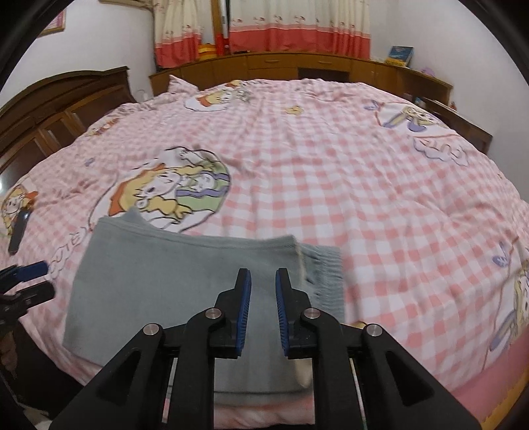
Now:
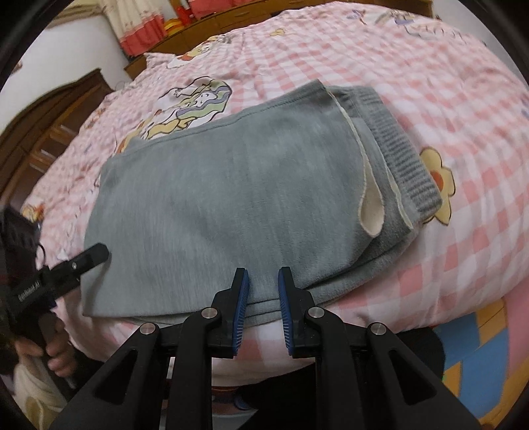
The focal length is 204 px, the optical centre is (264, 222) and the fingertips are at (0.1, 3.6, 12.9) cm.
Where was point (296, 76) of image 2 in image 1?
[289, 194]
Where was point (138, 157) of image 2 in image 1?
[133, 240]
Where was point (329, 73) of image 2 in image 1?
[319, 204]
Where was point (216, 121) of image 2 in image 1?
[204, 237]
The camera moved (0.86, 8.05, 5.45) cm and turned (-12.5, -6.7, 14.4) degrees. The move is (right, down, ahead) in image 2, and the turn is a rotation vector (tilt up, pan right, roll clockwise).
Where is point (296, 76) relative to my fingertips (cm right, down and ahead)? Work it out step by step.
Same point in image 1: (289, 194)
Lens distortion: too large to triangulate
Depth by eye ≈ 22.0 cm
Right of the camera ≈ 4.2 cm
Down from the camera ≈ -19.5 cm
Offset = (right, down, depth) − fingertips = (4.2, -19.5, 22.0) − (0.1, 3.6, 12.9) = (4.1, -23.1, 9.1) cm
Would the fingertips close on that exact spot? no
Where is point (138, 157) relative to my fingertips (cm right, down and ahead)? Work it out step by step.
Same point in image 1: (133, 240)
Lens distortion: too large to triangulate
Depth by eye ≈ 18.3 cm
Right of the camera ≈ -13.7 cm
Down from the camera ≈ -7.0 cm
Offset = (right, down, depth) − fingertips = (-13.7, -7.0, 18.3) − (0.1, 3.6, 12.9) = (-13.8, -10.6, 5.4) cm
Would the fingertips close on that exact spot? no
